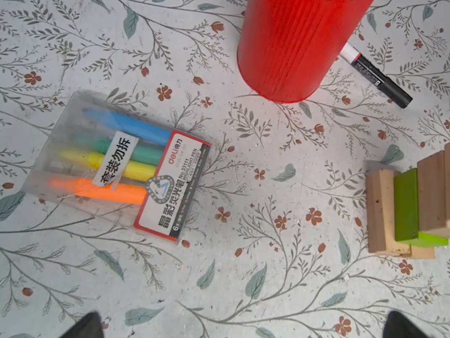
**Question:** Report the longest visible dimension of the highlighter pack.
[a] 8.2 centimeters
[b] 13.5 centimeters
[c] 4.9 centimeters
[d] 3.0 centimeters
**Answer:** [b]

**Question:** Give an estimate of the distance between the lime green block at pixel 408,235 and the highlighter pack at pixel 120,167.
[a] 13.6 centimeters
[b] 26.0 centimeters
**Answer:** [b]

